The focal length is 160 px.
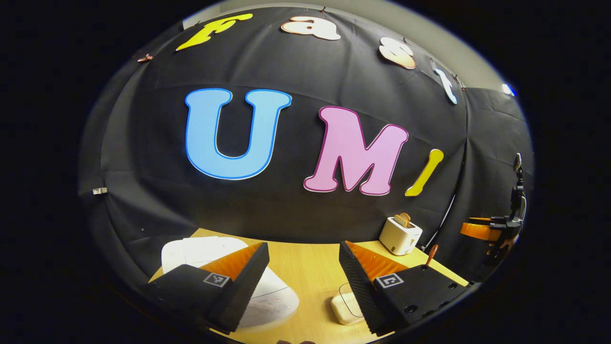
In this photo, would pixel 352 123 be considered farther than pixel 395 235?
No

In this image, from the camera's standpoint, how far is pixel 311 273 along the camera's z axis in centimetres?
47.0

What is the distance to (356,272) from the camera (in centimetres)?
8.3

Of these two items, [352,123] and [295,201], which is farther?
[295,201]

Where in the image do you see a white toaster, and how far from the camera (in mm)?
[399,235], 525 mm

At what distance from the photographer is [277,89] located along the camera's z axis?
14.63 inches

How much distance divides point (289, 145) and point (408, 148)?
448 millimetres

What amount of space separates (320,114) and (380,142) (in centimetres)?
23.5

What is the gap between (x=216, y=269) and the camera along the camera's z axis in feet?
0.255

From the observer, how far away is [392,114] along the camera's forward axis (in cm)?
43.7

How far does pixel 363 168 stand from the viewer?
0.498 meters

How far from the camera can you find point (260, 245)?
13.4 centimetres

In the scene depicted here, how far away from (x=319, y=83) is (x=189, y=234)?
88.0cm

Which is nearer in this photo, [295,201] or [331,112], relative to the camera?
[331,112]

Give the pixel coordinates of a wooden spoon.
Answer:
(431, 254)

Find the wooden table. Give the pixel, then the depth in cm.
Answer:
(305, 267), 49.9 cm

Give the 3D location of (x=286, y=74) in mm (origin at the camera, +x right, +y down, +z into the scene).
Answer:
(-54, -341, 360)

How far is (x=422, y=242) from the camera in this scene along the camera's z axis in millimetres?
635

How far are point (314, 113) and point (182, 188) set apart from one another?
21.33 inches

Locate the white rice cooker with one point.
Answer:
[267,298]

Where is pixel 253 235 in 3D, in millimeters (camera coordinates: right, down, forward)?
(-214, 285, 564)
